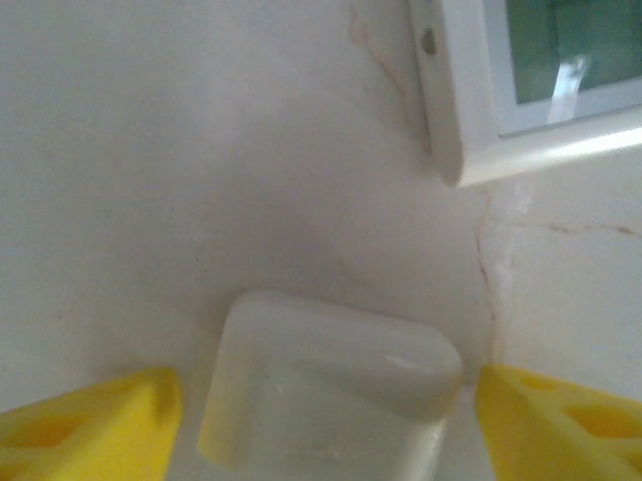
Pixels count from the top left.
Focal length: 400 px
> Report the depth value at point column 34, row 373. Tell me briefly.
Along the camera's viewing axis, point column 34, row 373 is 9.0 cm out.
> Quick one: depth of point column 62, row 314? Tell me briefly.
Measured from the camera, point column 62, row 314 is 8.7 cm away.
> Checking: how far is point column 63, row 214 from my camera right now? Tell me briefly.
The distance between the lens and point column 63, row 214 is 8.2 cm.
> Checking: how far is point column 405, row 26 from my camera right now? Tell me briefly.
Relative to the camera, point column 405, row 26 sits at a depth of 7.8 cm.
